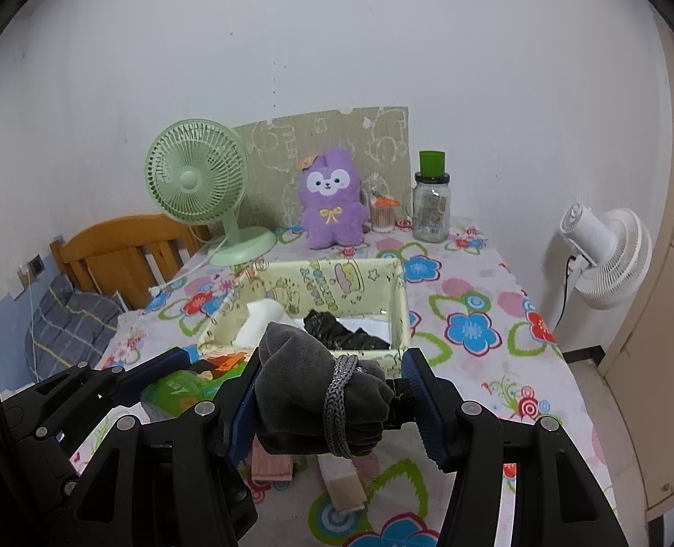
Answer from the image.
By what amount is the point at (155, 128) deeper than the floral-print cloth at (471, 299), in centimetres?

18.4cm

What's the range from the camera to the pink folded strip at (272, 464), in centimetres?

21.1cm

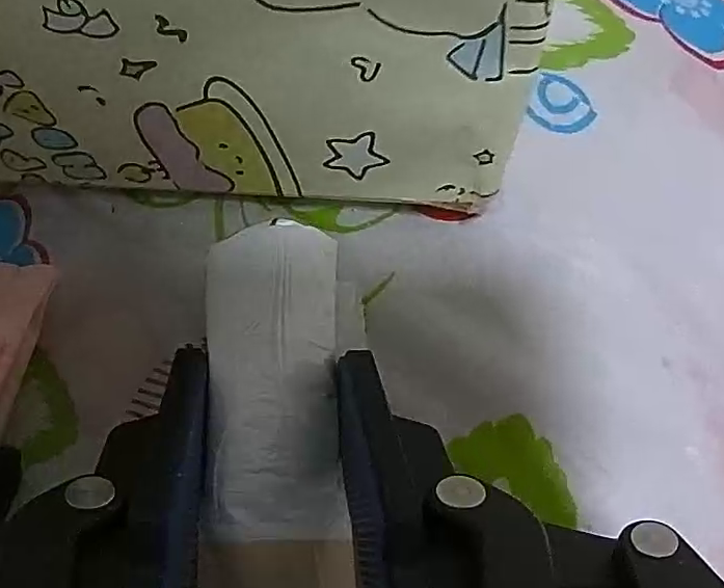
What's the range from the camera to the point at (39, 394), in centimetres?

13.0cm

